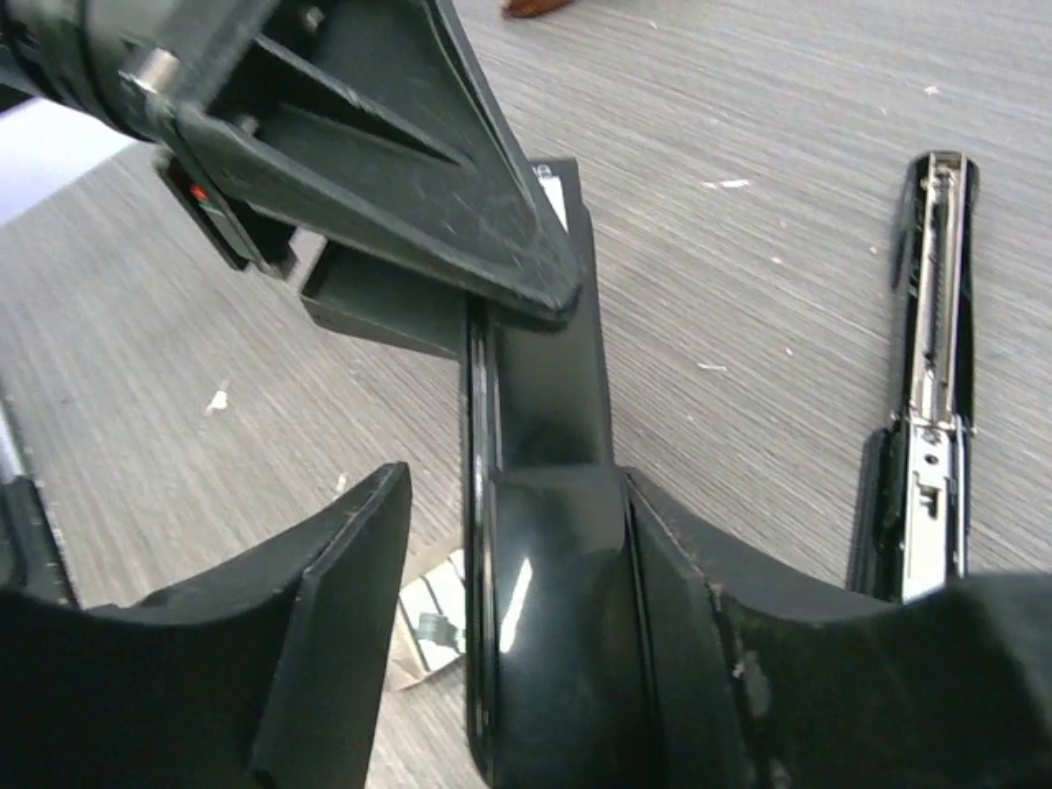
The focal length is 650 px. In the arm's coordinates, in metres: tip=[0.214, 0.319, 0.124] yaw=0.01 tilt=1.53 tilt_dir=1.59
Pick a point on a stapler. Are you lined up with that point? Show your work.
Stapler: at (536, 411)
Going straight down, the gripper lands at: (507, 479)
Error right in the image ~ 0.012 m
Error up in the image ~ -0.001 m
Image right, in the arm's axes = (cos(yaw), sin(yaw)) = (cos(0.01), sin(0.01)) = (1.000, 0.010)
Image up, in the arm's axes = (-sin(yaw), cos(yaw)) = (-0.010, 1.000)
Move = error right * image right + error up * image up = 0.012 * (1.000, 0.010) + (-0.001) * (-0.010, 1.000) = (0.012, -0.001) m
Target = tip + move = (0.214, 0.319) + (0.012, -0.001) = (0.226, 0.318) m
Length of the move = sqrt(0.012**2 + (-0.001)**2) = 0.012 m
Lined up (within 0.02 m)? 0.012 < 0.02, so yes
